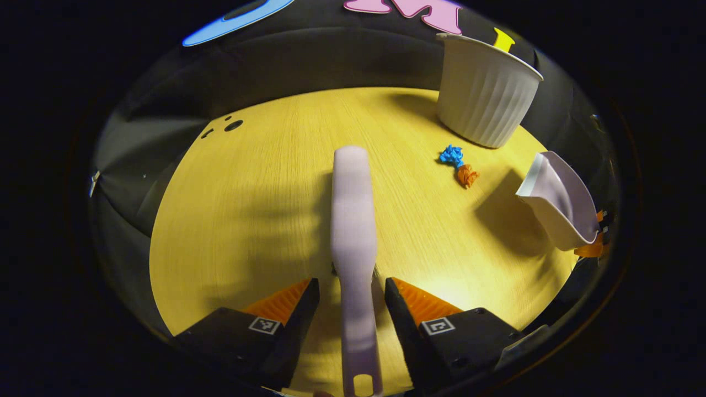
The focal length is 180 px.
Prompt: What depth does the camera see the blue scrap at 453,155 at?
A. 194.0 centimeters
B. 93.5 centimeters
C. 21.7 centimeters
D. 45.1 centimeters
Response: C

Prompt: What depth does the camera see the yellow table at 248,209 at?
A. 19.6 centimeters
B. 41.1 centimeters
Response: A

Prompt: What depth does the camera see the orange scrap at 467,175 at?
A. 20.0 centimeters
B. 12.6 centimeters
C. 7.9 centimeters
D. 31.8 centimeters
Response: A

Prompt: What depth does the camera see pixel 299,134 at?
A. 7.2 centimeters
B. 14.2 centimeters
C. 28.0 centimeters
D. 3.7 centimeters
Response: C

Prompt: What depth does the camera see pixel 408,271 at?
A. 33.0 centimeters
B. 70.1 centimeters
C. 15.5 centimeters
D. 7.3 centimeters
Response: C

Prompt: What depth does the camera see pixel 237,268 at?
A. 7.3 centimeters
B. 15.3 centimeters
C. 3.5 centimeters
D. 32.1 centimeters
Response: B

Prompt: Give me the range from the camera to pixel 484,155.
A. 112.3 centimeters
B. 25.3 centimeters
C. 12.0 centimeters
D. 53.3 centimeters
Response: B

